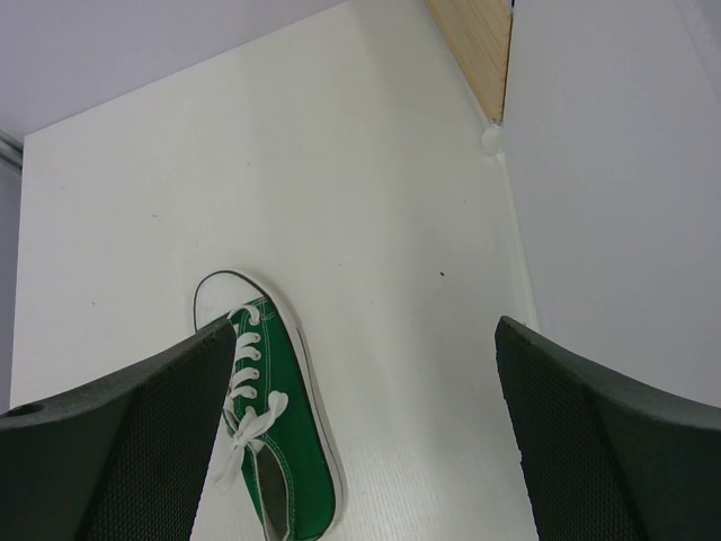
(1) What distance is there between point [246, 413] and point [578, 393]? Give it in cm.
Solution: 30.5 cm
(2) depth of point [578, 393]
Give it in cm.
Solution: 8.9 cm
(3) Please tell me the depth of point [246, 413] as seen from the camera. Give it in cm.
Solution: 34.7 cm
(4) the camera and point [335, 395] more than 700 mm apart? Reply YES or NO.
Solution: NO
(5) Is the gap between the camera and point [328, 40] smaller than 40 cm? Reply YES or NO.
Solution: NO
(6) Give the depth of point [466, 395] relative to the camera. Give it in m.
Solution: 0.384 m
